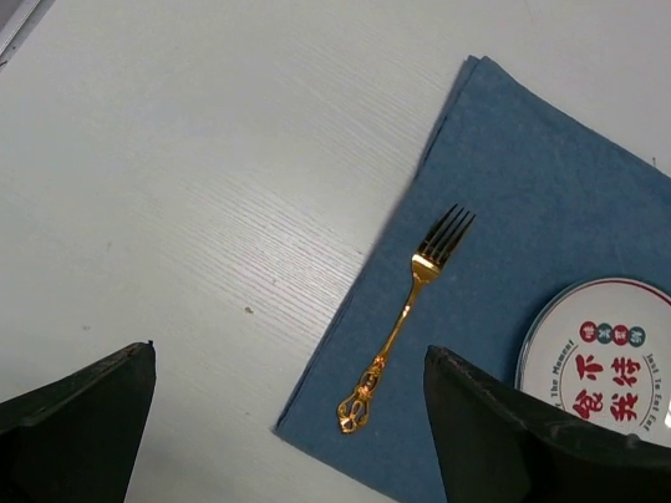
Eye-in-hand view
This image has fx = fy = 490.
**Question:** What distance lies between the plate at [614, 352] and the tips of the gripper? No need to be exact.
**Answer:** 397mm.

**Question:** Work out how far left or right the gold fork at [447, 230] is from the claw. No need to be exact.
**Answer:** Right by 124mm.

**Question:** How far ahead along the tool axis is the gold fork from the TCP? No need to be exact.
**Answer:** 223mm.

